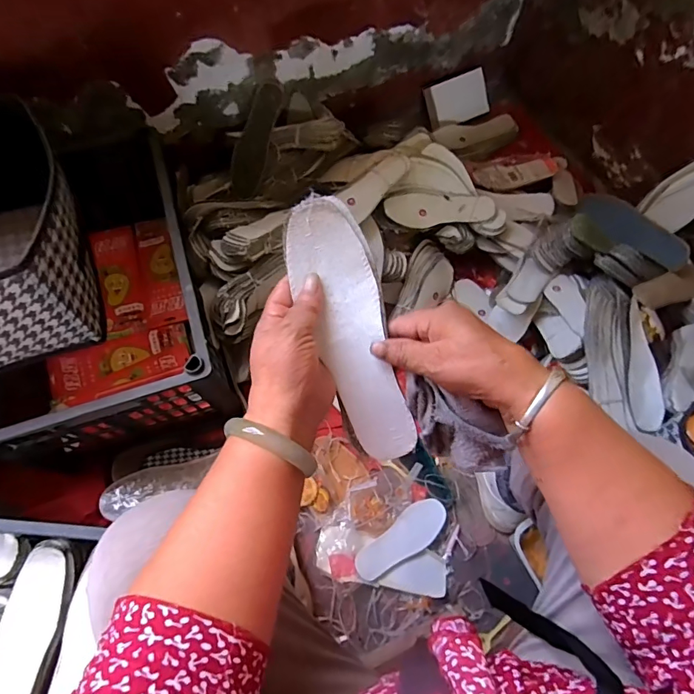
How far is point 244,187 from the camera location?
90.6 centimetres

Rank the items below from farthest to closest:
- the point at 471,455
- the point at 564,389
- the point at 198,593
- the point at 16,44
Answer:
the point at 16,44
the point at 471,455
the point at 564,389
the point at 198,593

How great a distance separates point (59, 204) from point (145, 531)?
0.41 m

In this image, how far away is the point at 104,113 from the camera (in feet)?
2.57

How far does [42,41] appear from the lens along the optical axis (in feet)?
2.16

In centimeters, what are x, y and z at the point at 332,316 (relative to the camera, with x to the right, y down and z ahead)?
(-1.2, -2.5, 36.3)

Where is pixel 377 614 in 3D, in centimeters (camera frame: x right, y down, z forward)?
(4.9, 42.9, 71.0)

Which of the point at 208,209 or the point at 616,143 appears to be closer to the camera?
the point at 208,209

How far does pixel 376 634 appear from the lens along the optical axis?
0.70 meters

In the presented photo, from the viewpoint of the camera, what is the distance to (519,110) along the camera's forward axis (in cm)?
120.2

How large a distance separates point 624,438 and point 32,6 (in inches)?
35.00

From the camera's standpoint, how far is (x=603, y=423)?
0.30 metres

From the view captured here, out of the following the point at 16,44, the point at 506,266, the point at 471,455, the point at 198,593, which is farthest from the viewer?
the point at 506,266

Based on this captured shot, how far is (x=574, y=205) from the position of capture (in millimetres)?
972

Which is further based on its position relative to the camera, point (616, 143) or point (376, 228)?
point (616, 143)

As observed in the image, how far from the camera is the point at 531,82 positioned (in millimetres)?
1140

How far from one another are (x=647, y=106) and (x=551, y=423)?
3.179 feet

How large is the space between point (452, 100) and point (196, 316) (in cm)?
98.2

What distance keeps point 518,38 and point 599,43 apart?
22.8 cm

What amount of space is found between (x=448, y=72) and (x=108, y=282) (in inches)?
37.76

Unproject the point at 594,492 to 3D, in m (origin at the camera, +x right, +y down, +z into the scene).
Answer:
(0.159, 0.093, 0.285)

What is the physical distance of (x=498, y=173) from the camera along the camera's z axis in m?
0.99

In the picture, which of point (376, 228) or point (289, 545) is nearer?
point (289, 545)
